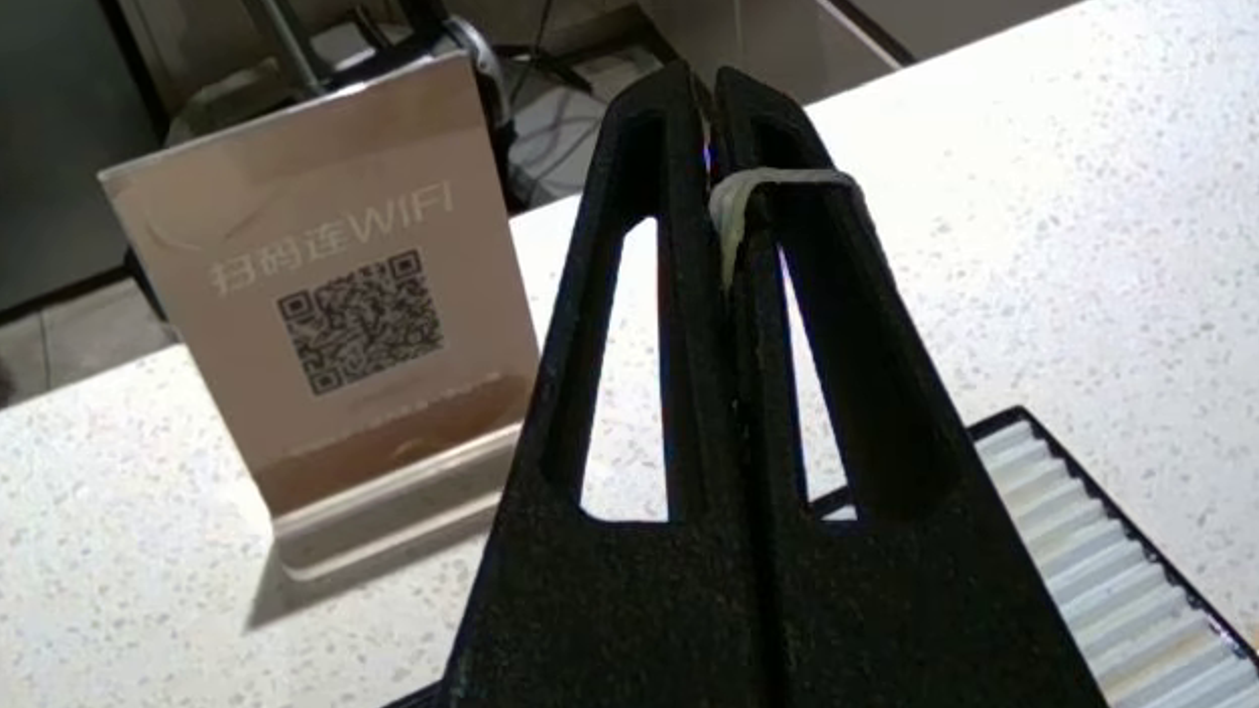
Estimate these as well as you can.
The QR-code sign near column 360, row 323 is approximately 4 cm in width.
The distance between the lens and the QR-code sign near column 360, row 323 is 40 cm.
